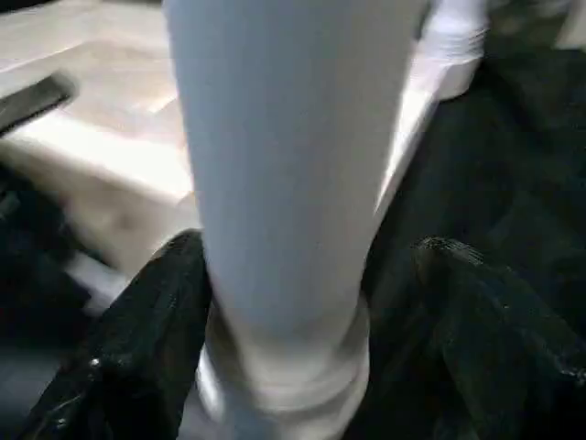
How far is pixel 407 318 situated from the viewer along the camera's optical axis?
0.575 feet

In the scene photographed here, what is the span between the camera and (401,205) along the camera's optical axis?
23.6 cm

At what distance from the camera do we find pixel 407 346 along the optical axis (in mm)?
165

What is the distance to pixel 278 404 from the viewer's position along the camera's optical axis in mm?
93

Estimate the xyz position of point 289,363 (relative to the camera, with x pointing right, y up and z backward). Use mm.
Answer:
(-1, -35, -90)

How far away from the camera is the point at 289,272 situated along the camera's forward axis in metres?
0.072

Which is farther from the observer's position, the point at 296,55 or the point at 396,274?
the point at 396,274

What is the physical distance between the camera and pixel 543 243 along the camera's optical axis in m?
0.213

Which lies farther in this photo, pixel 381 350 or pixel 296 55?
pixel 381 350

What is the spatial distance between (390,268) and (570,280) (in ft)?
0.308

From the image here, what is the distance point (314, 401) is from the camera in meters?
0.094

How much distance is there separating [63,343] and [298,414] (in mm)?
119

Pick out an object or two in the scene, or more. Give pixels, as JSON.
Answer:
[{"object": "leaning leg", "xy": [283, 137]}]

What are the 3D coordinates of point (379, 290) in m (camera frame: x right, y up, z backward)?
(0.044, -0.035, -0.187)

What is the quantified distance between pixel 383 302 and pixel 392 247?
40 millimetres

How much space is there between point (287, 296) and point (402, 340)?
0.111 m

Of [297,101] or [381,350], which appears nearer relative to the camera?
[297,101]

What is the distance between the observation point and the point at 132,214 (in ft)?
0.729
